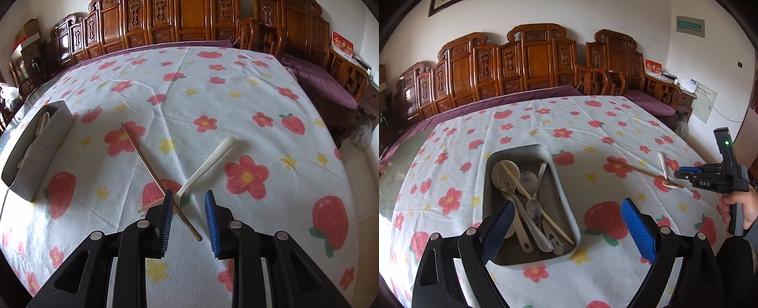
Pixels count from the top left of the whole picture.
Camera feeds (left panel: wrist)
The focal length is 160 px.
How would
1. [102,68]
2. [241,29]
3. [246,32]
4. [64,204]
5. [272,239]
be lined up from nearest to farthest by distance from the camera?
[272,239] → [64,204] → [102,68] → [246,32] → [241,29]

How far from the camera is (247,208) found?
0.15 m

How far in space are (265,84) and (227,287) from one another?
1.203 ft

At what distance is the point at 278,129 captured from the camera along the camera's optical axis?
0.21 metres

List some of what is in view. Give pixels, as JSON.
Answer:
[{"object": "tray", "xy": [26, 168]}]

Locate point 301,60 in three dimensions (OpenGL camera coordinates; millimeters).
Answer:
(800, 673, -740)

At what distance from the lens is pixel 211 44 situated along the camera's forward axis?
2.712 feet

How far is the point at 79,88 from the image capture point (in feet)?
1.21

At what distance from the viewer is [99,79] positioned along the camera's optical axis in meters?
0.38

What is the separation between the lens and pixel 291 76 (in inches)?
13.19

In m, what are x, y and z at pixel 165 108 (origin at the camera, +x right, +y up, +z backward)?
(-0.041, 0.078, -0.253)

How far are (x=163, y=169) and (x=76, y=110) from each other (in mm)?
285

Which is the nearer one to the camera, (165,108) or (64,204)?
(64,204)

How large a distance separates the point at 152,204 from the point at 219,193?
0.07 metres

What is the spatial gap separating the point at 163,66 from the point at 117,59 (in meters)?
0.28

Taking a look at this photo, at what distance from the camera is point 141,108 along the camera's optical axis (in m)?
0.26

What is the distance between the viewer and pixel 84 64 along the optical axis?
0.98 m

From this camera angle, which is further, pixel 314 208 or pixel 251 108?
pixel 251 108
